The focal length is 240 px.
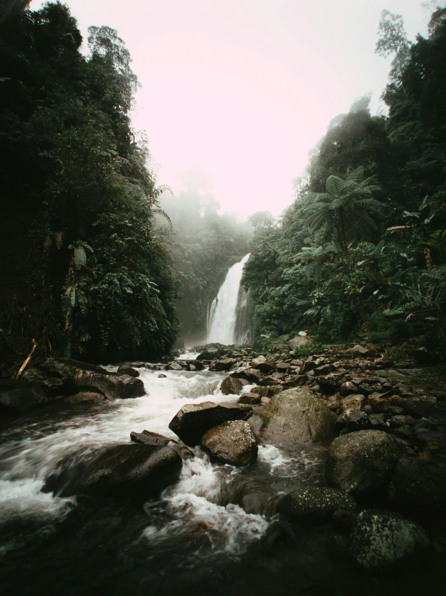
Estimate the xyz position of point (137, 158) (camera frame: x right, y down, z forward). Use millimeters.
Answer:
(-4504, -7382, 12867)

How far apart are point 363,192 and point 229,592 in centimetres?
1130

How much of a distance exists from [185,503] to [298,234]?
14348mm

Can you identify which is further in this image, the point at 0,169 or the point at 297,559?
the point at 0,169

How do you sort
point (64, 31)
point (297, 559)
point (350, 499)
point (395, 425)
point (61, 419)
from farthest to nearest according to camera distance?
point (64, 31) → point (61, 419) → point (395, 425) → point (350, 499) → point (297, 559)

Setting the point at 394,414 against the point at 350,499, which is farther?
the point at 394,414

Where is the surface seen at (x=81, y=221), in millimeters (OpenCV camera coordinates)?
(-4756, -2563, 8156)

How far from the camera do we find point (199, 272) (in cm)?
2928

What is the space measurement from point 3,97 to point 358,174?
47.7 feet

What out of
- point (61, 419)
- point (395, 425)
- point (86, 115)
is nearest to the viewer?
point (395, 425)

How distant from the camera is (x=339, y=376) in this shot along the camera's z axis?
5098 millimetres

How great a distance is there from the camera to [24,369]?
17.5ft

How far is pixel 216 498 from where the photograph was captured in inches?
96.1

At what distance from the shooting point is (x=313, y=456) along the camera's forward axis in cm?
305

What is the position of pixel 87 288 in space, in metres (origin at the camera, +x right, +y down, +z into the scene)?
(-3.90, -0.27, 7.00)

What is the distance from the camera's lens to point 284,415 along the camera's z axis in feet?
12.4

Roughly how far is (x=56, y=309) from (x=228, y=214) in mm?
41779

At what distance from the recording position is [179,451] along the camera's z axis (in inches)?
119

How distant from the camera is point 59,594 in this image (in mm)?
1450

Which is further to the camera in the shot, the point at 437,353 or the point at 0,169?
the point at 0,169

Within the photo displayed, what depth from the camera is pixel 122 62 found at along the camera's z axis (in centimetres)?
1670

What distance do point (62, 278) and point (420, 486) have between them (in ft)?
29.3

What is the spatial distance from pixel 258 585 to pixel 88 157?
10.3 meters
